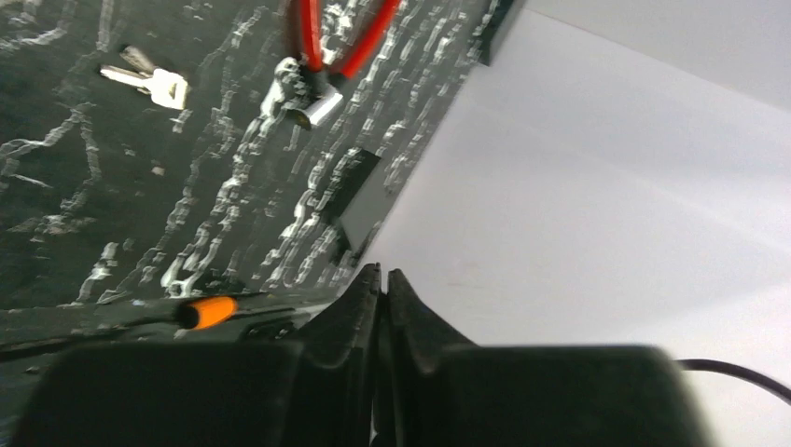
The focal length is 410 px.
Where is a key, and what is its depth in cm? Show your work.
Location: (166, 86)
Edge pixels: (100, 67), (185, 95)
Size in pixels = √((185 − 100)² + (95 − 67)²) = 89 px
Physical size ≈ 4.9 cm
Distance = focal length × physical size ÷ size in pixels = 410 × 4.9 ÷ 89 = 22.6 cm
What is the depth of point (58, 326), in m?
0.248
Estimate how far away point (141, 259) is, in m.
0.276
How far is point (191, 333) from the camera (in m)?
0.392
